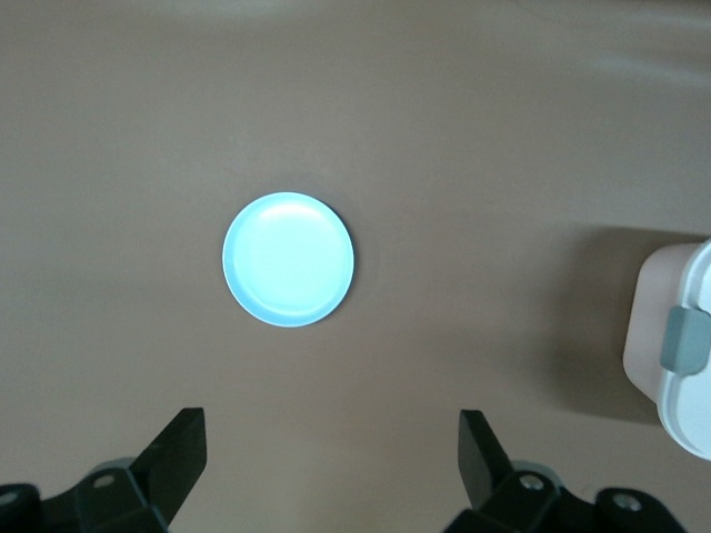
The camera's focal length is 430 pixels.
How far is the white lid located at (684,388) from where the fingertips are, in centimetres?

42.4 cm.

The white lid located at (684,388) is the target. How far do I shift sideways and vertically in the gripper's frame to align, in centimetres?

33.2 cm to the right and 7.6 cm down.

